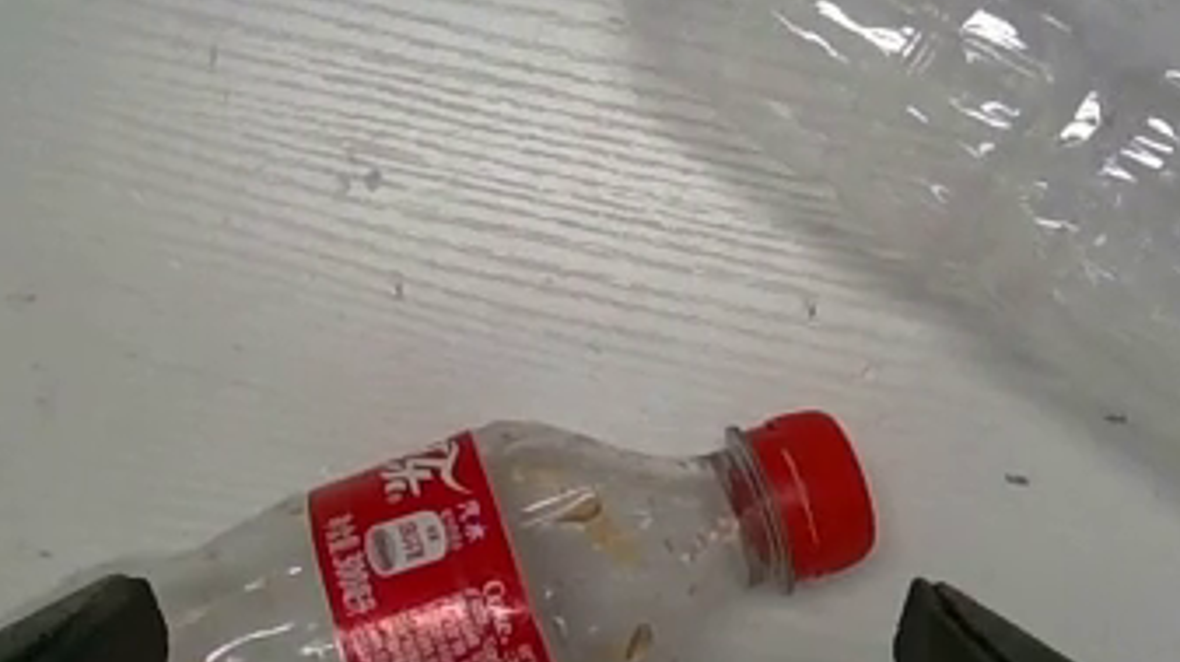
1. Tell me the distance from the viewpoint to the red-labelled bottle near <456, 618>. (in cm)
21.9
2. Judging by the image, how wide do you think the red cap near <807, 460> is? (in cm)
1.7
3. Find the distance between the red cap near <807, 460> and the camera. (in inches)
9.4
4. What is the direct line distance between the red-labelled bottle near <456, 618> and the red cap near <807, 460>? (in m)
0.068
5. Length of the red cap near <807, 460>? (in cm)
2.8
